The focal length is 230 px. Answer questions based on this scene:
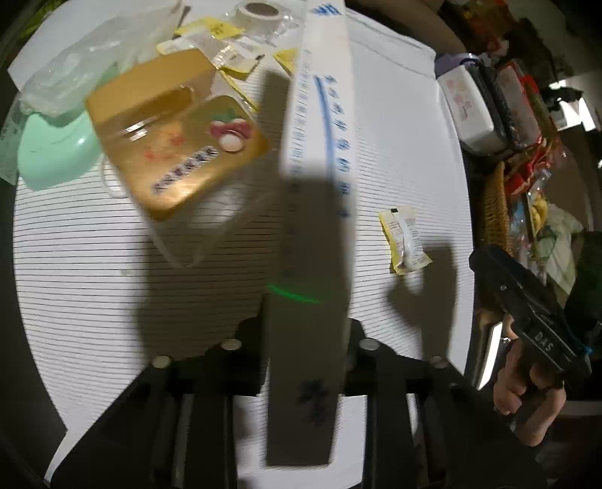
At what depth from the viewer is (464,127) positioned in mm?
315

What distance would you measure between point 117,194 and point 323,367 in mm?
203

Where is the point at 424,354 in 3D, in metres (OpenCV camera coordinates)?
(0.183, 0.162, 0.273)

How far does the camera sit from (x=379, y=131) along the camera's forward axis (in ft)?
0.893

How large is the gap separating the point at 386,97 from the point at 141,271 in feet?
1.265

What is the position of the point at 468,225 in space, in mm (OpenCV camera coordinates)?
(315, -33, 344)

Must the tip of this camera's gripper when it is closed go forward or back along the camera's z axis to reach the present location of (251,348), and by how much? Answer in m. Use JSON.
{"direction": "back", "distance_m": 0.052}

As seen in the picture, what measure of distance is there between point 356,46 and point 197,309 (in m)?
0.443

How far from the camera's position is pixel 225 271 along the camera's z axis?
0.187 m

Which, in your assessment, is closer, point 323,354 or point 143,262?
point 323,354

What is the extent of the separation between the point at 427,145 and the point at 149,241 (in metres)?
0.399

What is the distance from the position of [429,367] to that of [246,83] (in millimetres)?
279

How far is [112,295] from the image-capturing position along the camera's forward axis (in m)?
0.146

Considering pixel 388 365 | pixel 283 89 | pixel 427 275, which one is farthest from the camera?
pixel 427 275

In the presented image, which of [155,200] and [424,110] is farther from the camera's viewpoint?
[424,110]

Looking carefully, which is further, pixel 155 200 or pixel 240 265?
pixel 240 265

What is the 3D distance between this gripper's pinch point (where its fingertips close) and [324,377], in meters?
0.065

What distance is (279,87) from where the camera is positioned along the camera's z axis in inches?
8.64

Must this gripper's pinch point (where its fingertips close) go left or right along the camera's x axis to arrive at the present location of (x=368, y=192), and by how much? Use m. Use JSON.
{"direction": "right", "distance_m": 0.080}

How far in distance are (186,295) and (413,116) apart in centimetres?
40.4

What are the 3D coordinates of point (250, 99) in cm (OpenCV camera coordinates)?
(-5.0, -15.0, 20.6)

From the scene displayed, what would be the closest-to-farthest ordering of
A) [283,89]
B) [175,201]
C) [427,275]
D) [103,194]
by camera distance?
[175,201] → [103,194] → [283,89] → [427,275]

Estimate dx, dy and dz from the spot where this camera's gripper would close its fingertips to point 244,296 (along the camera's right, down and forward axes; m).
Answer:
(-0.045, 0.011, 0.060)

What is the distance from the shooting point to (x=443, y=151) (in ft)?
1.096

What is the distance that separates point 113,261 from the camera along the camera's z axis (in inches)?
5.88

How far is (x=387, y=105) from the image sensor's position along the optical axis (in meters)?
0.287

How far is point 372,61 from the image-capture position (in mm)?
291
